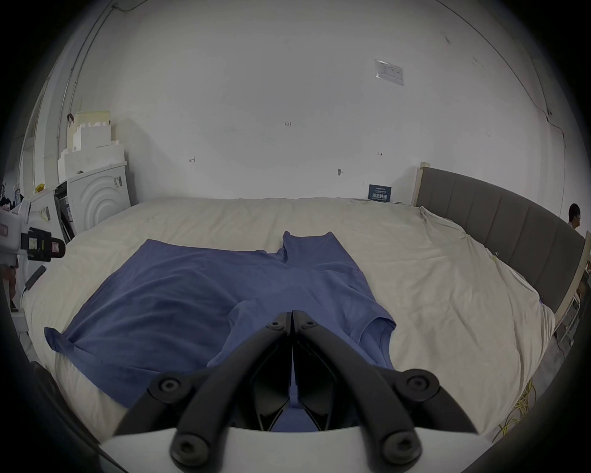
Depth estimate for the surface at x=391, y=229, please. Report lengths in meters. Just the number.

0.634

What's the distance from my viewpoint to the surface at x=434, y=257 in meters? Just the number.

0.446

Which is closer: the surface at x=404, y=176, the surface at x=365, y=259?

surface at x=365, y=259

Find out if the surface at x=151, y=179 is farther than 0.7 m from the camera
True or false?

true

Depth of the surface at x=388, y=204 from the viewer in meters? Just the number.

0.988

